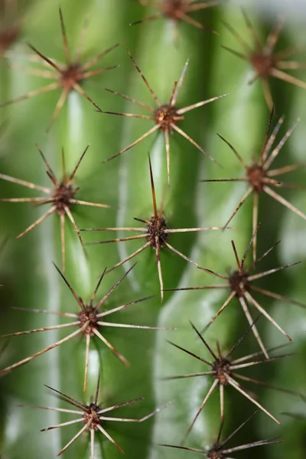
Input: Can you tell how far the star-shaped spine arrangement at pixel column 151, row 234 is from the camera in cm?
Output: 12.6 cm
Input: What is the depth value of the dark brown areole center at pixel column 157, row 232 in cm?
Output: 12.6 cm
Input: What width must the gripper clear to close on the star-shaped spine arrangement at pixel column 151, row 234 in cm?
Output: 2.2 cm
